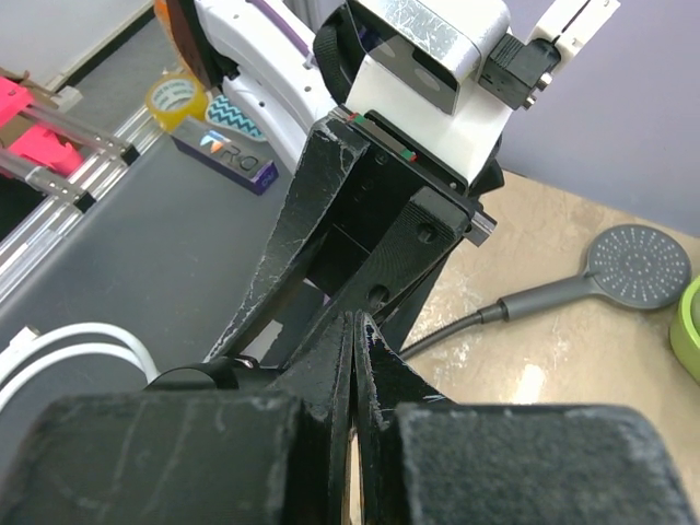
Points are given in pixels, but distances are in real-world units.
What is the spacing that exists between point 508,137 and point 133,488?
70.7 cm

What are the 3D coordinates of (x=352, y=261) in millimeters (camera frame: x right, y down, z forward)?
(-3, -3, 203)

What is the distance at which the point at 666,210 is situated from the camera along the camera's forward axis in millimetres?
606

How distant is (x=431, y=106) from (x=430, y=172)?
0.078 ft

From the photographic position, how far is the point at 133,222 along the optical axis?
67.3cm

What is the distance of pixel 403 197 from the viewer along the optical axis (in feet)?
0.548

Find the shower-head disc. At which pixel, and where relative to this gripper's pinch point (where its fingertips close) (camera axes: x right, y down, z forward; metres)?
(637, 266), offset (0.356, -0.022, 0.393)

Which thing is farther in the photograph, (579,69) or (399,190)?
(579,69)

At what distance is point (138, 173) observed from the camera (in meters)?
0.719

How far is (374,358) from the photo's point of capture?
3.92 inches

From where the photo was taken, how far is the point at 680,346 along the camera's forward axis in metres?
0.484

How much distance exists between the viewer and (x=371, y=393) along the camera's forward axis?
8.0cm

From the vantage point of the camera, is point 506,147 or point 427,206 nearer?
point 427,206

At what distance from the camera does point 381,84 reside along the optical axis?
16.1 cm

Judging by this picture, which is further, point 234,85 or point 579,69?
point 579,69

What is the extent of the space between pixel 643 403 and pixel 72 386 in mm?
708

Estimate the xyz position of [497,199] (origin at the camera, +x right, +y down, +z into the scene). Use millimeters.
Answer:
(207, -104, 643)

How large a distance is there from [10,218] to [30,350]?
0.336 m
